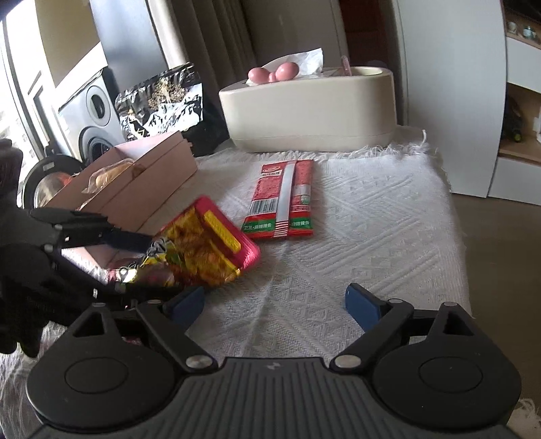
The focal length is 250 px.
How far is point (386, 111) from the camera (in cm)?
25.1
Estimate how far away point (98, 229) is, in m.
0.182
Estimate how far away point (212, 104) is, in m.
0.372
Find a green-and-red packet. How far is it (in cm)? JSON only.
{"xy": [279, 212], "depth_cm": 21.8}
